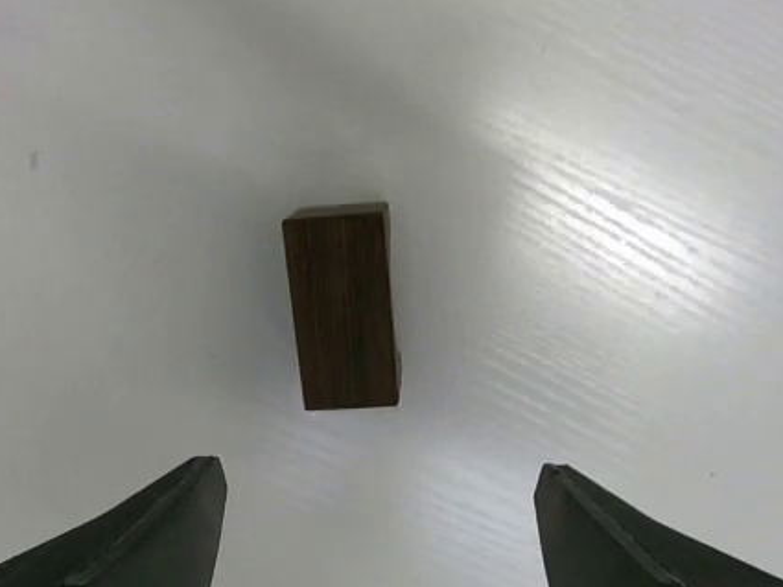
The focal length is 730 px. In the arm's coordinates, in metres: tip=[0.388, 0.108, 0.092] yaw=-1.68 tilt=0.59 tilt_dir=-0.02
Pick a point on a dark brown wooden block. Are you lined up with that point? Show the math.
Dark brown wooden block: at (334, 245)
Where the gripper would land: (389, 379)
Gap right in the picture: about -0.016 m
Gap up in the picture: about 0.041 m
Picture right, in the arm's axes = (cos(yaw), sin(yaw)) = (cos(-1.68), sin(-1.68)) = (-0.109, -0.994)
Picture up, in the arm's axes = (-sin(yaw), cos(yaw)) = (0.994, -0.109)
Move = gap right * picture right + gap up * picture up = -0.016 * (-0.109, -0.994) + 0.041 * (0.994, -0.109) = (0.042, 0.011) m
Goal = tip + move = (0.388, 0.108) + (0.042, 0.011) = (0.430, 0.119) m
Length of the move = sqrt(0.042^2 + 0.011^2) = 0.043 m
Lined up (within 0.02 m)? 0.043 >= 0.02, so no
